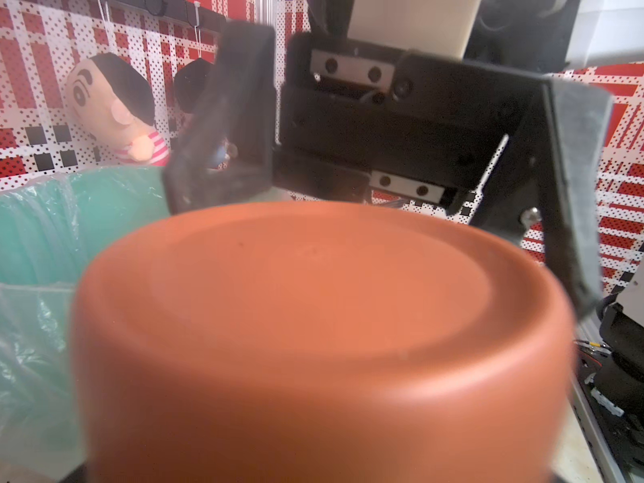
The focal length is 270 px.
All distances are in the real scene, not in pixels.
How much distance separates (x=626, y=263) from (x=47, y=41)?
1.077 m

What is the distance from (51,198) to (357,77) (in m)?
0.275

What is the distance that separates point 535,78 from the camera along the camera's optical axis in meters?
0.100

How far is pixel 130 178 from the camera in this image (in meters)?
0.292

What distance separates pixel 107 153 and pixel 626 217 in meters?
0.990

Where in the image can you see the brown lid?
(323,317)

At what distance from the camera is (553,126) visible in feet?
0.293

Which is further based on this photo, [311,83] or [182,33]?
[182,33]

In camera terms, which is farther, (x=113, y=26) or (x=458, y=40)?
(x=113, y=26)

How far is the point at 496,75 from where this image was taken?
10.2 cm

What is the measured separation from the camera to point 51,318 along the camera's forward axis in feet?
0.380

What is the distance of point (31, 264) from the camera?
0.210 meters

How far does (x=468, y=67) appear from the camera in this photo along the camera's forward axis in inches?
4.04

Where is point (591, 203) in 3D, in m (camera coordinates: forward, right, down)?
(0.077, 0.073, -0.010)

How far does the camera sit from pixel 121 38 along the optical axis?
416 mm

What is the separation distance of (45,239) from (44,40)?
0.980 ft

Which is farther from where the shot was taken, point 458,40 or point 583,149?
point 458,40

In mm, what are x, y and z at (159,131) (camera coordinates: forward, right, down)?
(519, -321, -203)
